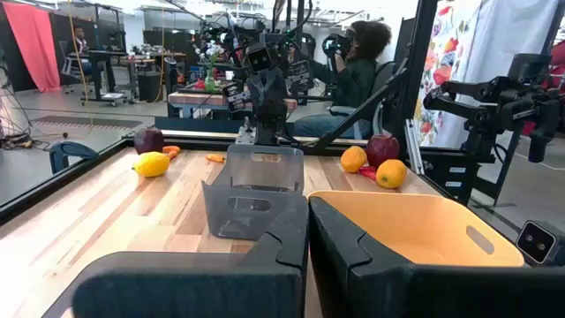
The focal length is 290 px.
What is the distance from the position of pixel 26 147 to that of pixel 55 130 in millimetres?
499

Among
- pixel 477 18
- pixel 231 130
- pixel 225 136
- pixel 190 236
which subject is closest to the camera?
pixel 190 236

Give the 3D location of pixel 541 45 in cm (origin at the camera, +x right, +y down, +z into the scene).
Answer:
(210.8, -95.0, 232.1)

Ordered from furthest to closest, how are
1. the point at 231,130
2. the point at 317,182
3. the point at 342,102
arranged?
the point at 342,102 → the point at 231,130 → the point at 317,182

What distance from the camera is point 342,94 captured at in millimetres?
2165

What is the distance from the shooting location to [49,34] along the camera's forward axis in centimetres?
452.6

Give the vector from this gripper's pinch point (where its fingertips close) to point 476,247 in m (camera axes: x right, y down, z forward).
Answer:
(0.220, 0.084, 0.230)

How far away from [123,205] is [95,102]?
5.712 meters

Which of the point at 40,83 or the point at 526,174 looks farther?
the point at 40,83

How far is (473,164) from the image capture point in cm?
81.3

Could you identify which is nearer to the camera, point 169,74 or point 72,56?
point 169,74

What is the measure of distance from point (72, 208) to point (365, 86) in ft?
6.637

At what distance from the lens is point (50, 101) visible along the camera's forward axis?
15.573 ft

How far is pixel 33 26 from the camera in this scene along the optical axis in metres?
4.353

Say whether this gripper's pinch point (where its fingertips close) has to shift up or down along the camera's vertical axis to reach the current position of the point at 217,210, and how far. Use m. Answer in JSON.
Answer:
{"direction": "down", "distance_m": 0.047}

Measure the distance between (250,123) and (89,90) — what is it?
5.622 meters

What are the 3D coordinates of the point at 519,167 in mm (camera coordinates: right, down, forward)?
(3009, 75, 3617)

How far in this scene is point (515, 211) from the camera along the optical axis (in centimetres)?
250.4

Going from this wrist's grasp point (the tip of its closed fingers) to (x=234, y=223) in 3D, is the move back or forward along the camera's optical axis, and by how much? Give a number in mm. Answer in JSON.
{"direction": "forward", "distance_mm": 282}

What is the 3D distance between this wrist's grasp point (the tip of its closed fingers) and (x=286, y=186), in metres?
0.400

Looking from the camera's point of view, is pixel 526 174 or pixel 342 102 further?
pixel 526 174

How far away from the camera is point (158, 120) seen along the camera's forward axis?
5.603 feet

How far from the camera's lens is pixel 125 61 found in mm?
4809

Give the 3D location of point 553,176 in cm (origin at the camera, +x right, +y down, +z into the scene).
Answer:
(320.9, 17.6, 337.8)

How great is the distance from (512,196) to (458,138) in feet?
2.460

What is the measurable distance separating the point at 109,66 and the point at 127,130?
177.1 centimetres

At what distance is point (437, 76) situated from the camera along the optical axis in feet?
11.731
